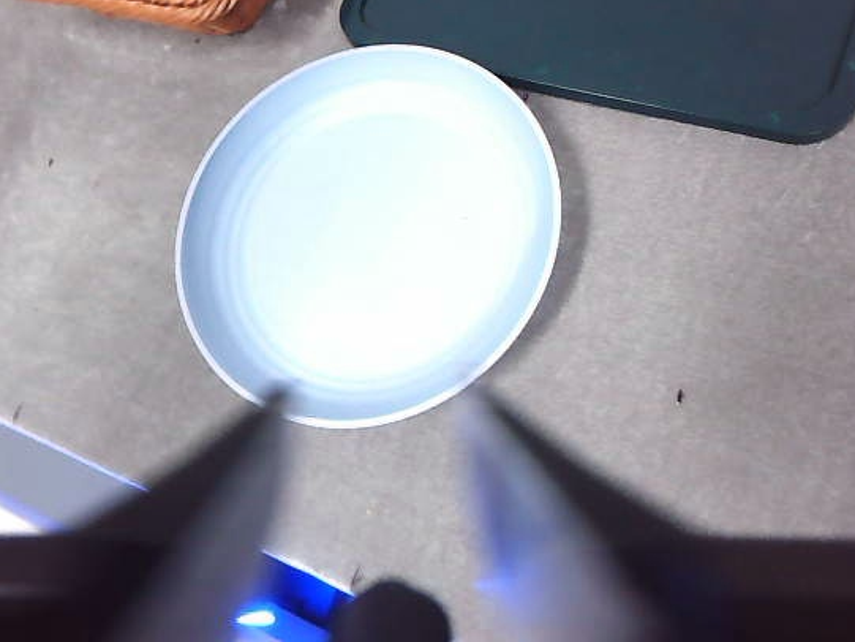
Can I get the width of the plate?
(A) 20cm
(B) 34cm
A
